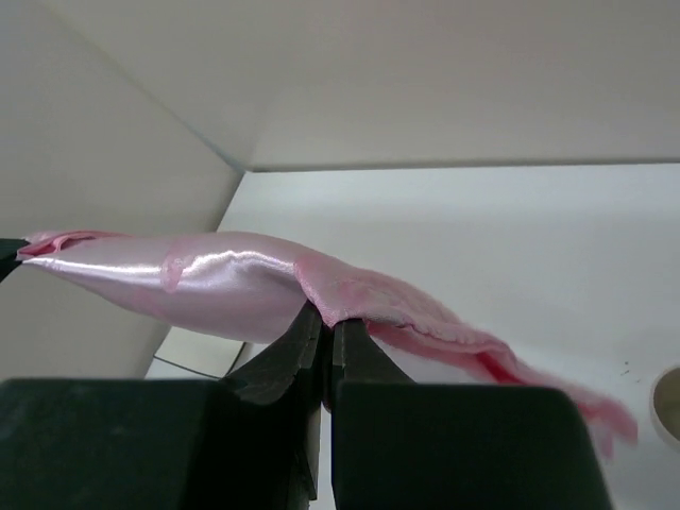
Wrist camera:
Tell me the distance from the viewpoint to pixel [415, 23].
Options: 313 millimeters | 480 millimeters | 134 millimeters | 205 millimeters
480 millimeters
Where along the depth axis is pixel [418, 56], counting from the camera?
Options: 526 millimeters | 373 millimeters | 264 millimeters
526 millimeters
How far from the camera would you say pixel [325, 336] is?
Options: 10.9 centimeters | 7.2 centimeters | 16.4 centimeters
10.9 centimeters
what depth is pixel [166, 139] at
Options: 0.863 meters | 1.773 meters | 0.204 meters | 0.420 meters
0.863 meters
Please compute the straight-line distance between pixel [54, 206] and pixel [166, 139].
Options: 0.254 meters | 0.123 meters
0.254 meters
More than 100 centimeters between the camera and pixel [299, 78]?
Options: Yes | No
No
